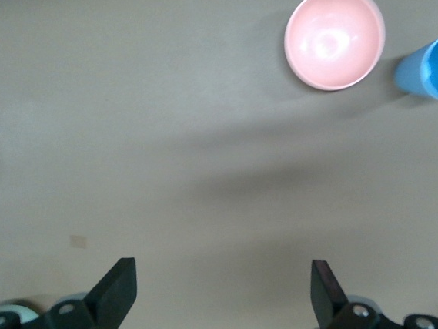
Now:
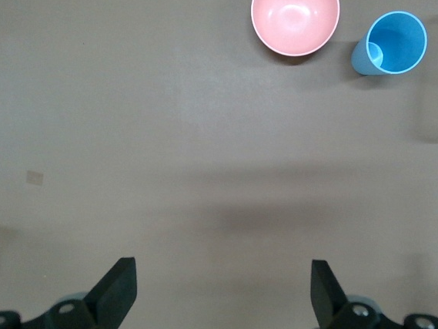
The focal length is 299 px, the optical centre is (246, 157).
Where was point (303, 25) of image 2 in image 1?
[340, 50]
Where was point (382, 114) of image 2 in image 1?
[433, 130]
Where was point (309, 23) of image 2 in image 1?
[347, 47]
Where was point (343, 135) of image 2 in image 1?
[393, 158]
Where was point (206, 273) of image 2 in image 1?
[265, 311]
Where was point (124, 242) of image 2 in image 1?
[178, 292]
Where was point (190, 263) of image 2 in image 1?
[248, 305]
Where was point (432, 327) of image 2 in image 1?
on the gripper
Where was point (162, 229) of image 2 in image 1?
[215, 275]
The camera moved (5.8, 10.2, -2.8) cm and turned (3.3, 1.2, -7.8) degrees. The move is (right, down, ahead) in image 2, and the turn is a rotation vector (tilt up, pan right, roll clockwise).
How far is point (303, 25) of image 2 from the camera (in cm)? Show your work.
In image 1: (340, 50)
Lens distortion: small
With the camera's turn undone = (340, 50) rotated by (-3.3, -1.2, 7.8) degrees = (344, 83)
Disparity in y = 83 - 25 = 58 px
Pixels from centre = 83 - 157 = -74 px
Depth = (focal length × move down - pixels from centre × move ahead) / disparity = (299 × 10.2 - (-74) × (-2.8)) / 58 = (3049.8 - 207.2) / 58 = 2842.6 / 58 = 49.0 cm
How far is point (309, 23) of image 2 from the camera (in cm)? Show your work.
In image 1: (347, 47)
Lens distortion: small
With the camera's turn undone = (347, 47) rotated by (-3.3, -1.2, 7.8) degrees = (351, 81)
Disparity in y = 81 - 23 = 58 px
Pixels from centre = 81 - 157 = -76 px
Depth = (focal length × move down - pixels from centre × move ahead) / disparity = (299 × 10.2 - (-76) × (-2.8)) / 58 = (3049.8 - 212.8) / 58 = 2837 / 58 = 48.9 cm
